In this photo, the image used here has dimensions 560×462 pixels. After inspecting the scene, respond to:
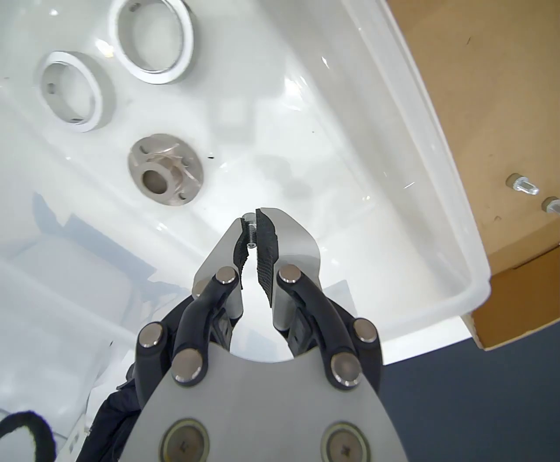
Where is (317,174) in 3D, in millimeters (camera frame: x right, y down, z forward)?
(38, -39, 165)

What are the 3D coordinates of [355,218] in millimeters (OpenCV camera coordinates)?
(78, -5, 185)

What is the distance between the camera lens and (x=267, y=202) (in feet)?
0.600

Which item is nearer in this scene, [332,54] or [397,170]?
[332,54]

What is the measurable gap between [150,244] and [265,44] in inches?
7.90

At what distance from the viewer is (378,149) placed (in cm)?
14.9

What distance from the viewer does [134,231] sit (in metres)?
0.208

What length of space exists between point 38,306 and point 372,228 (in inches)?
14.46

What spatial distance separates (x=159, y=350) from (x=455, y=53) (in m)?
0.213

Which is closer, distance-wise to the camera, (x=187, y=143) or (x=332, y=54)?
(x=332, y=54)

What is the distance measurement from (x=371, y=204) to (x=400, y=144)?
2.01 inches

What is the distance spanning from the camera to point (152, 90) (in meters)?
0.136

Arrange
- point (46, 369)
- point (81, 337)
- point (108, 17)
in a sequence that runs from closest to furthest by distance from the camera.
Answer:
point (108, 17)
point (46, 369)
point (81, 337)

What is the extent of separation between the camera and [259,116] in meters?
0.144

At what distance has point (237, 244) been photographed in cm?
10.8

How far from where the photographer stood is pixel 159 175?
0.496ft

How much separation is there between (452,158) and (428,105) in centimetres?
4.7

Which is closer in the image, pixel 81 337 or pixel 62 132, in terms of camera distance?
pixel 62 132

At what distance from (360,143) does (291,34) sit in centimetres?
8.1

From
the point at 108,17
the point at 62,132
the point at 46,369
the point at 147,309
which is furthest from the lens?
the point at 147,309

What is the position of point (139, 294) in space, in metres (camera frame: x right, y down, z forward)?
(-0.172, 0.095, 0.278)

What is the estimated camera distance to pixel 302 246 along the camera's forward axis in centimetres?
10.1

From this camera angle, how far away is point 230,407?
0.050m
